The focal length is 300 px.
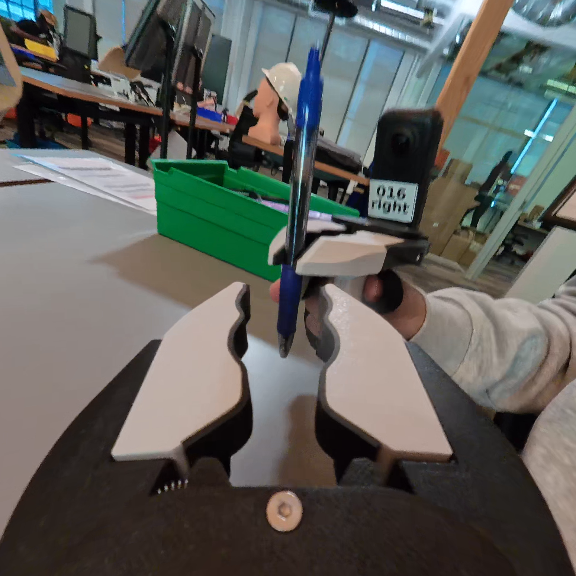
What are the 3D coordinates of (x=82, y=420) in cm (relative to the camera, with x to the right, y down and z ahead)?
(-4.7, 3.1, 6.7)

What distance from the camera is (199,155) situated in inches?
150.23

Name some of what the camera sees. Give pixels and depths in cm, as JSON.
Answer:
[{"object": "blue pen", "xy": [299, 197], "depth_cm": 13.8}, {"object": "grey table", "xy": [29, 298], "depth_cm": 26.7}, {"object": "green bin", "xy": [211, 212], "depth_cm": 41.8}]

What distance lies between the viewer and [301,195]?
0.452 ft

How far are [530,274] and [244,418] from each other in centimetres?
334.1

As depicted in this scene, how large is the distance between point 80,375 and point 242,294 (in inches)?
6.87

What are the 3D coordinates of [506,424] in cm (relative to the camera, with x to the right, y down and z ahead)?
(26.6, 16.8, 35.3)

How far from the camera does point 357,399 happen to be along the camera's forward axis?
0.237ft

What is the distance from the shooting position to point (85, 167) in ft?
2.128

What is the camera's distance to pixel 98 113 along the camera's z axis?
2.167 m

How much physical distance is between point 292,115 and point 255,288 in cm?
165.0

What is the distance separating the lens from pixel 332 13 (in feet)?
9.081

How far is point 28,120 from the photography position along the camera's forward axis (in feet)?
6.634

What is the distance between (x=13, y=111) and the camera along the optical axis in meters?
3.122

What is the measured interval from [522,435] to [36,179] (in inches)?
31.50
